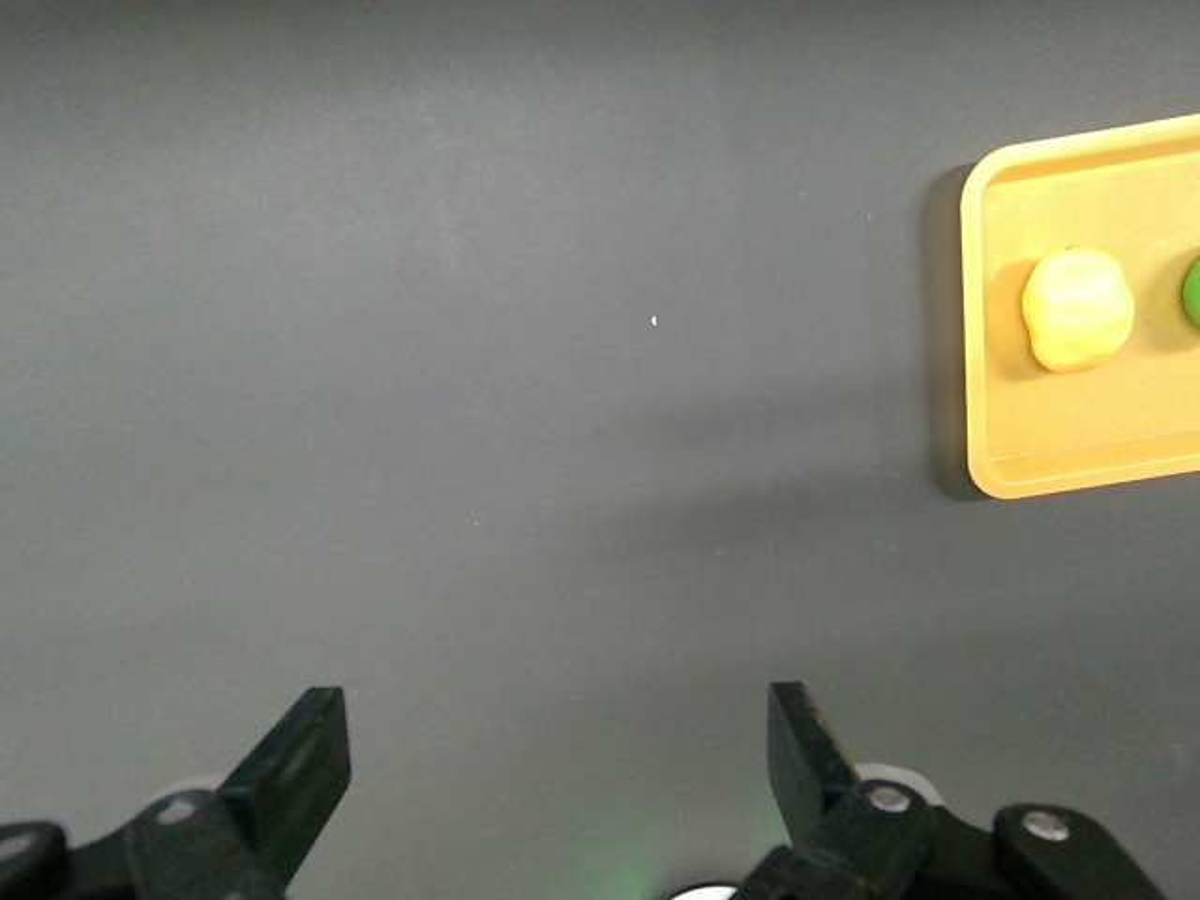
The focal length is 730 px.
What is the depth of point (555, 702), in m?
0.641
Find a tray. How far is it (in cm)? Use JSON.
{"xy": [992, 375], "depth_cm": 56.7}
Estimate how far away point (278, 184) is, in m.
0.531
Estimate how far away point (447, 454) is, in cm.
58.4
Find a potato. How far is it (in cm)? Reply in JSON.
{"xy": [1075, 308], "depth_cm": 50.4}
